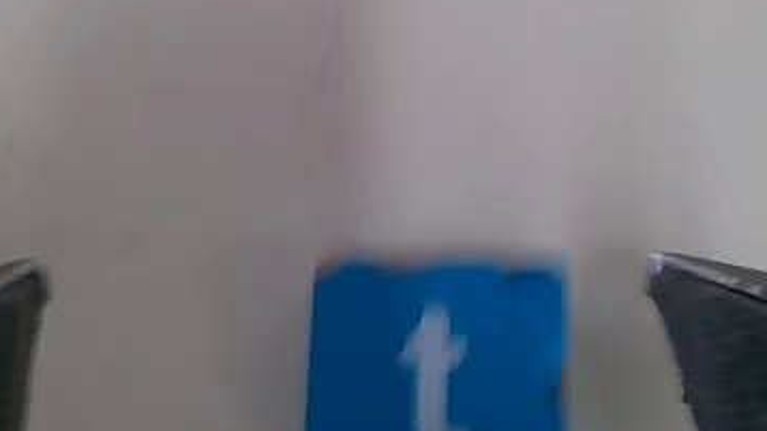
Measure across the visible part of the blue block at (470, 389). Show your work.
Real size ≈ 2.9 cm
Edges: (308, 381), (561, 395)
Apparent size = sqrt((561 - 308)^2 + (395 - 381)^2) = 253 px
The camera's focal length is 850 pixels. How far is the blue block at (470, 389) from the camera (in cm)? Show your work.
Depth = focal length * real size / apparent size = 850 * 2.9 / 253 = 9.7 cm
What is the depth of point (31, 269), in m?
0.09
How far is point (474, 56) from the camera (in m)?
0.12
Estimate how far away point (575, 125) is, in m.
0.11
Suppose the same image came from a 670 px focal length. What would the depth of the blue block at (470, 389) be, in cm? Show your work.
Depth = focal length * real size / apparent size = 670 * 2.9 / 253 = 7.7 cm
